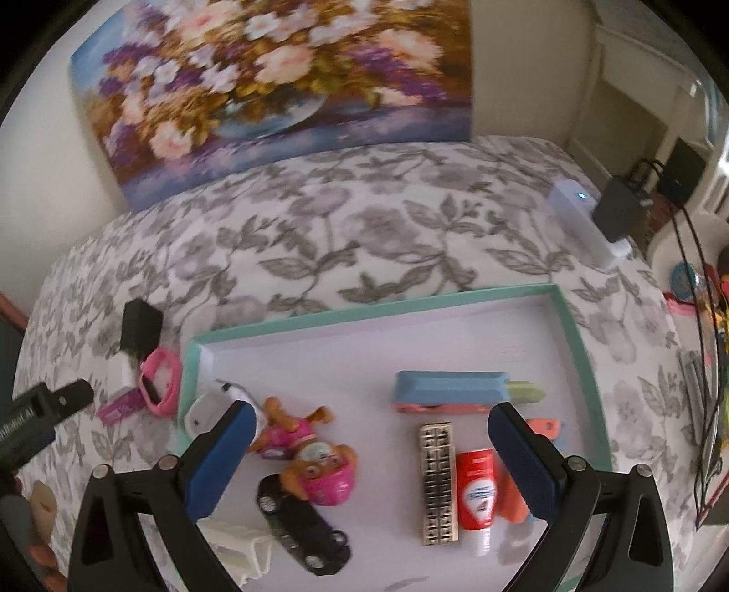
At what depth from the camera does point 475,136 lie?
346 mm

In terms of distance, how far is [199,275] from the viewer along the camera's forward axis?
0.259m

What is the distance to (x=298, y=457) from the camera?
144mm

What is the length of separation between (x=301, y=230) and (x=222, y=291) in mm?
101

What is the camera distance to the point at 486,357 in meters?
0.192

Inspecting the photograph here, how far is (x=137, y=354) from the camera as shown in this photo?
0.198m

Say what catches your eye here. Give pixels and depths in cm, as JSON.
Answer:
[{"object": "toy pup", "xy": [319, 469], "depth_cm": 13.9}]

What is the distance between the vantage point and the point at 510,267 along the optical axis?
23.0 cm

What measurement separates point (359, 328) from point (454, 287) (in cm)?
8.7

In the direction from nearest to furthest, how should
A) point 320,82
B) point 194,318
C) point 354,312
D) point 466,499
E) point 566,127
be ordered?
point 466,499
point 354,312
point 194,318
point 320,82
point 566,127

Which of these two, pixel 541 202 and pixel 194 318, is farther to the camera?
pixel 541 202

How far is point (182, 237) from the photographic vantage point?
295 millimetres

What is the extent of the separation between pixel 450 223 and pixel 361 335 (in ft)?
0.481

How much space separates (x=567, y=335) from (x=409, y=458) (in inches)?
5.87

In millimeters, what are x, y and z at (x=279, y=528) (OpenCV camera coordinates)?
(-53, 122, 125)

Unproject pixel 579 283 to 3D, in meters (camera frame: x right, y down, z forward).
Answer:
(0.206, -0.037, 0.216)

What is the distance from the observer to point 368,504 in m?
0.155
